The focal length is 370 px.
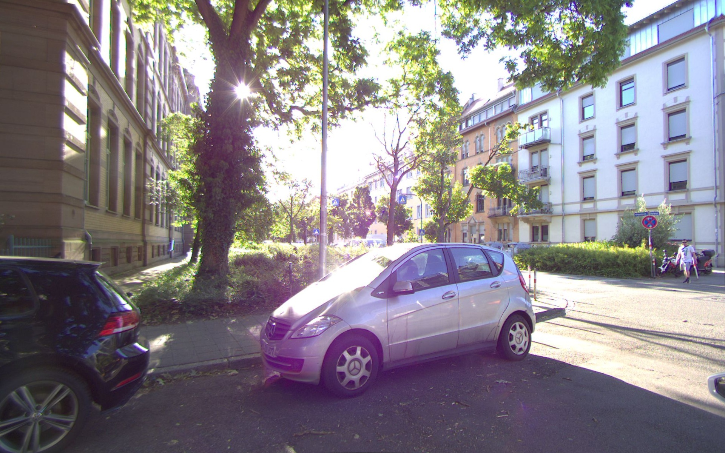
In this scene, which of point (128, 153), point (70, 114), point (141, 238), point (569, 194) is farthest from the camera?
point (569, 194)

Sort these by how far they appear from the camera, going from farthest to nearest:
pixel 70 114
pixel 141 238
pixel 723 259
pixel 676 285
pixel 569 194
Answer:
1. pixel 569 194
2. pixel 723 259
3. pixel 141 238
4. pixel 676 285
5. pixel 70 114

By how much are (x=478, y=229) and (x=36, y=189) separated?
4120 cm

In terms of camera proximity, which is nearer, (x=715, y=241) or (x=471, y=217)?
(x=715, y=241)

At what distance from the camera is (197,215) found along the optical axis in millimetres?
9817

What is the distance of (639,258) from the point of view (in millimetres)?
17704

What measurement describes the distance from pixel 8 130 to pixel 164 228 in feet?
62.9

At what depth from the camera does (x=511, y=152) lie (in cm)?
3879

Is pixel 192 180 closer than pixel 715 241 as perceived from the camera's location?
Yes

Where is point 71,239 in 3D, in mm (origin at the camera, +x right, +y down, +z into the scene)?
(-7223, 250, 9130)

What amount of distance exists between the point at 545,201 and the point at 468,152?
13.7 m

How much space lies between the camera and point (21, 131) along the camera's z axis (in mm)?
8456

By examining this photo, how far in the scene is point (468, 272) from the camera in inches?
193

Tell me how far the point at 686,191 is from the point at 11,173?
32993 millimetres

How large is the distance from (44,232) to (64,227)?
43cm

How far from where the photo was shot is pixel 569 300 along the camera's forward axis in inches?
392

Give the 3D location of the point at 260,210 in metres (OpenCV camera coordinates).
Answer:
(-5.68, -0.98, 20.21)

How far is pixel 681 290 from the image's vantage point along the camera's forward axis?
1092 centimetres

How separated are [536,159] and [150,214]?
32.7 meters

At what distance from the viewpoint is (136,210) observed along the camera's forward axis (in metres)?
17.9

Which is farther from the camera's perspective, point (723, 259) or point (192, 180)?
point (723, 259)

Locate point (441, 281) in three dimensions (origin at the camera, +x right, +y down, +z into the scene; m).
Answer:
(0.94, 0.62, 4.56)

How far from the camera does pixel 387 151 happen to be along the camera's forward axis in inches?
708
